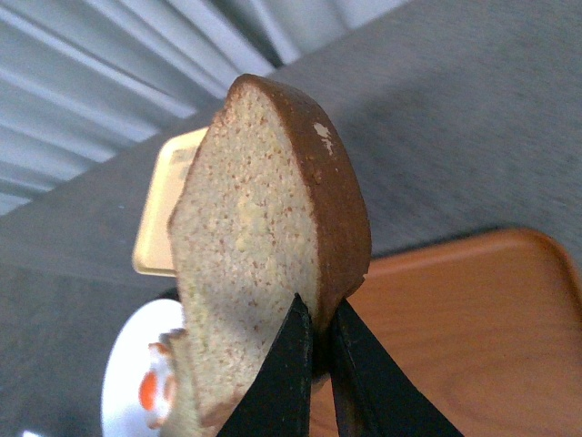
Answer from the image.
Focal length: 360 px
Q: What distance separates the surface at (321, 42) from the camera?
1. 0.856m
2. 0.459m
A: 2
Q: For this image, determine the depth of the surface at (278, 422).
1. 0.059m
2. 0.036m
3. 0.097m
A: 1
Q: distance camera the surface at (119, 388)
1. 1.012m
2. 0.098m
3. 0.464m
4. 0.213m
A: 3
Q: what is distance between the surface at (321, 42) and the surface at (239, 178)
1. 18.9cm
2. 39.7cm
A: 2
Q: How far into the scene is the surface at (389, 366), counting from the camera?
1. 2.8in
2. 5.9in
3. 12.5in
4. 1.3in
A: 1
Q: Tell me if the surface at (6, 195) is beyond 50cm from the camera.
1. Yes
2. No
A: 1
